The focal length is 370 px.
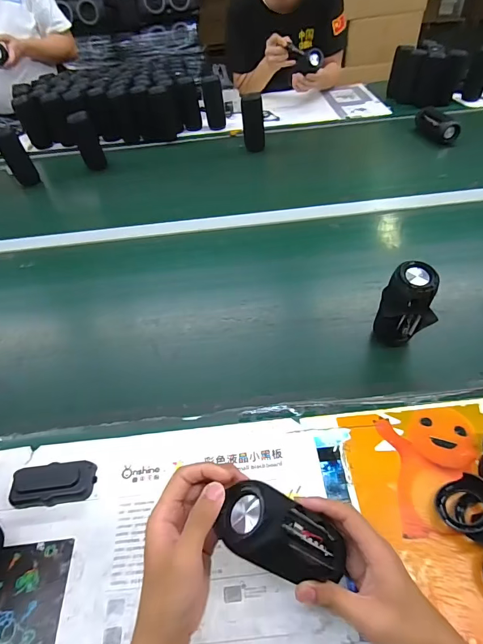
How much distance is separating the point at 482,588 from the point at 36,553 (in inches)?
20.37

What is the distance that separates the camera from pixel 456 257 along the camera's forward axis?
1014 mm

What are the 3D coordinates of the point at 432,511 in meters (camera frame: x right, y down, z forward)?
(0.234, 0.232, 0.448)

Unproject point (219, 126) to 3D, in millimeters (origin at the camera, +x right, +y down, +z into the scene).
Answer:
(-82, -714, 1334)

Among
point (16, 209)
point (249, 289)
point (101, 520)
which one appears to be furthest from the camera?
point (16, 209)

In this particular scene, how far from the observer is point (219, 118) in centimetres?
131.3

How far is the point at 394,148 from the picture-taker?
132.4 centimetres

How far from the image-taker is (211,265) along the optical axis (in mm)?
998

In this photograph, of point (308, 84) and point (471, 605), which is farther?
point (308, 84)

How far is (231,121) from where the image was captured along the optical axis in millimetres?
1366

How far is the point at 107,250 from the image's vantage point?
3.043 feet

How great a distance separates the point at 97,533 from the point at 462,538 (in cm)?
44.0

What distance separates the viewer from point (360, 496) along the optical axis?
0.465m

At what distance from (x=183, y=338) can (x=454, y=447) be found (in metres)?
0.460

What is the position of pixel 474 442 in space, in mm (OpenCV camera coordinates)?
(320, 165, 502)

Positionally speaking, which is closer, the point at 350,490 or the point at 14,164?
the point at 350,490

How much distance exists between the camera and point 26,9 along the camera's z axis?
4.465 ft

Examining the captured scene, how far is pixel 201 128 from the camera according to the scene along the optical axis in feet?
4.348

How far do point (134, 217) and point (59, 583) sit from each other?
4.219 ft

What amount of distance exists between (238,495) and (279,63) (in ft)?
4.850

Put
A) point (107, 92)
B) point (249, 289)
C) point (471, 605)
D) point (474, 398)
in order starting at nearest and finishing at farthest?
point (471, 605), point (474, 398), point (249, 289), point (107, 92)

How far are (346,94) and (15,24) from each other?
1283 mm

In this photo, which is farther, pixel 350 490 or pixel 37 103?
pixel 37 103
